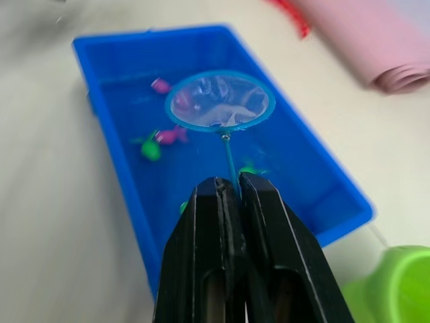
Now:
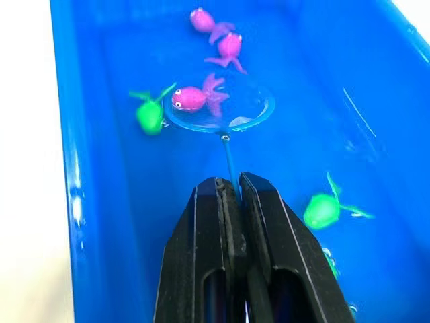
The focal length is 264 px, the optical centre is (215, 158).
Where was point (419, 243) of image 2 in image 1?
[306, 204]
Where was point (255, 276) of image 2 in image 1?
on the gripper
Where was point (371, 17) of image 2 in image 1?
[266, 80]
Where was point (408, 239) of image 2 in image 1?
[300, 204]
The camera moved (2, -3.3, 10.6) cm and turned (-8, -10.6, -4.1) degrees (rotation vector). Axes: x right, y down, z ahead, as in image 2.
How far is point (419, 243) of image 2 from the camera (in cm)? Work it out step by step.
Same point in image 1: (306, 204)
Lens distortion: too large to triangulate
Depth by eye ≈ 16.5 cm
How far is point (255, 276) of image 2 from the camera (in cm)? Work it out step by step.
Same point in image 1: it moves with the camera, so can't triangulate
Depth by eye ≈ 6.0 cm
